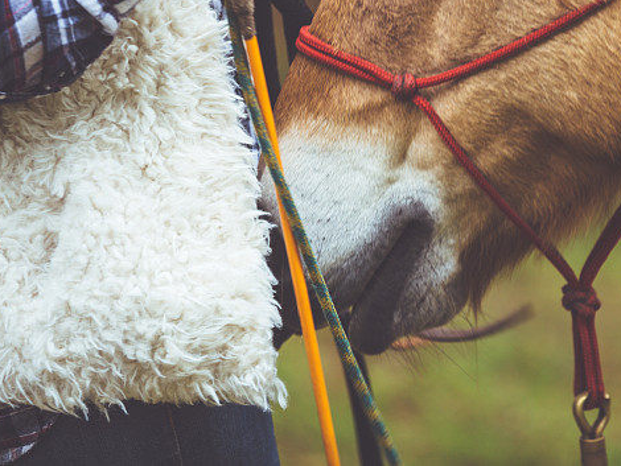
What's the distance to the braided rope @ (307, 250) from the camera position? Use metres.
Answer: about 0.870 m
